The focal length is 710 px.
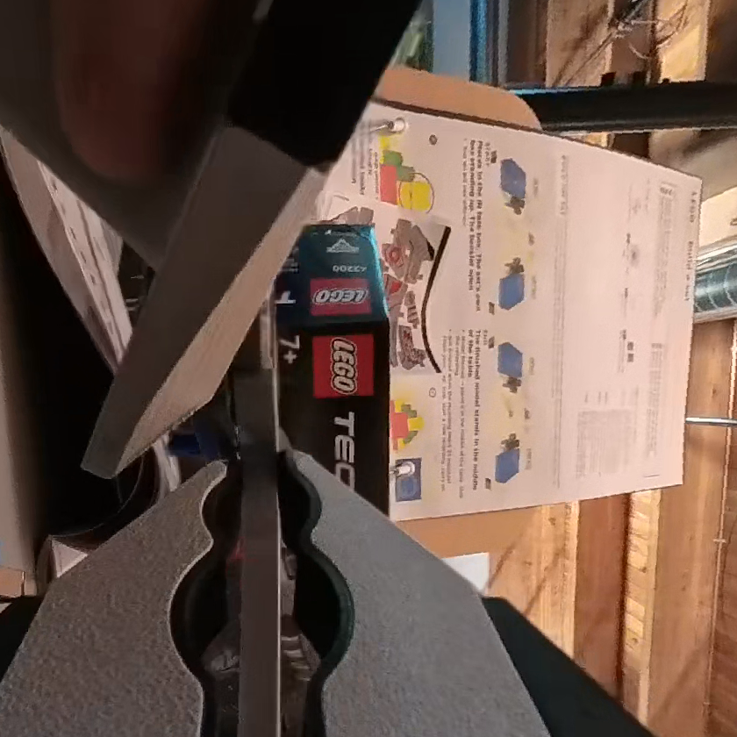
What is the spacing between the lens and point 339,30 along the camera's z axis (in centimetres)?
9.1

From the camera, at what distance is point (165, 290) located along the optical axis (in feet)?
0.341

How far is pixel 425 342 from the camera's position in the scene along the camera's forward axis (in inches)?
20.88

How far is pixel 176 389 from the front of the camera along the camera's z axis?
114 millimetres

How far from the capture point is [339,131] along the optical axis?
0.311ft

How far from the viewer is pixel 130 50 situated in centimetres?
9.5

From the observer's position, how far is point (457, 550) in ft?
1.792
